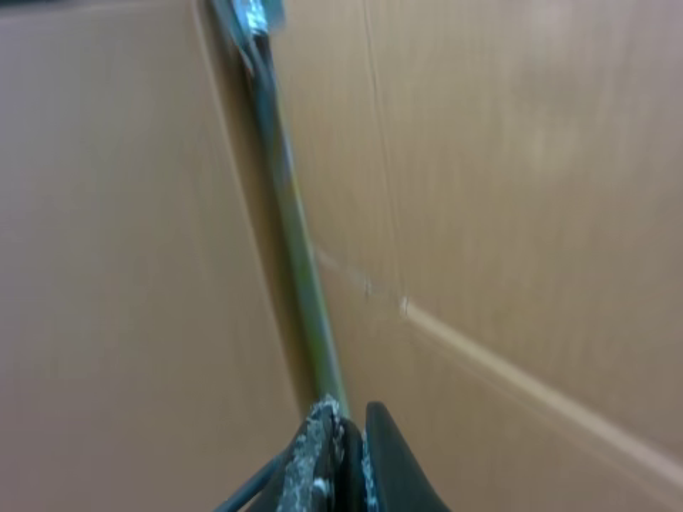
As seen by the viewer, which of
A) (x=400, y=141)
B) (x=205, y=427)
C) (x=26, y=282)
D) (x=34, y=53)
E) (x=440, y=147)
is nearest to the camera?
(x=440, y=147)

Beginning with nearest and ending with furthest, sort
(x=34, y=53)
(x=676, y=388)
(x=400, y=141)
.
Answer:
(x=676, y=388) < (x=400, y=141) < (x=34, y=53)

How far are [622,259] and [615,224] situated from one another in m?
0.02

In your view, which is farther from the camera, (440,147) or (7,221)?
(7,221)

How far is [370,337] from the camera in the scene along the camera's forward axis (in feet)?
1.63

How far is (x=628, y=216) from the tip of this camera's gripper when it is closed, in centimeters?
16.1

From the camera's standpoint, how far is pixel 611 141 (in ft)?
0.62

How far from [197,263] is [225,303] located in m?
0.06

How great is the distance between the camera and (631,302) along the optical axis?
20.1cm

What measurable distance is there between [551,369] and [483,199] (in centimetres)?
10.5

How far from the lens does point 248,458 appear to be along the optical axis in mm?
640

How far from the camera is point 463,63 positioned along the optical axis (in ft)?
0.83

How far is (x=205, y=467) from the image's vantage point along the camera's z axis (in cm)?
61.6

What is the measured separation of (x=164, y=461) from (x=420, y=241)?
46.0 cm

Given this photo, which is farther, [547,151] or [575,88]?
[547,151]

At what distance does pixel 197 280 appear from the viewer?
1.810 feet

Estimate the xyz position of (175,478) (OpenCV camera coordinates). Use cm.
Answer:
(-21.3, 28.7, 60.2)

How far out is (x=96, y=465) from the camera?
55.4 cm

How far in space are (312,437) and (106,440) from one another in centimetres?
58.0

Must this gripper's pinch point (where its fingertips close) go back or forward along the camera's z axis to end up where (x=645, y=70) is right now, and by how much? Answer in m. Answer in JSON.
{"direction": "forward", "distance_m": 0.073}

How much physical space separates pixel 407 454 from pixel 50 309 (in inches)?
20.83

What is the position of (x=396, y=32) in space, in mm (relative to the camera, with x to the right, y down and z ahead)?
(37, -149, 303)

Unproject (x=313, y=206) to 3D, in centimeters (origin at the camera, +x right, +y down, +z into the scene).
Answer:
(-3.1, -5.6, 53.0)

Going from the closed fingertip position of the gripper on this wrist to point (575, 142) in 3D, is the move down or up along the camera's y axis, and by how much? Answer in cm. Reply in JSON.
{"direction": "up", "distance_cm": 8.6}

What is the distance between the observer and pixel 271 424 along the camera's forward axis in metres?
0.64

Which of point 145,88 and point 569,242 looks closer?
point 569,242

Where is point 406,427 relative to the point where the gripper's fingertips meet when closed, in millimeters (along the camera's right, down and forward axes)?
(65, 147, 390)
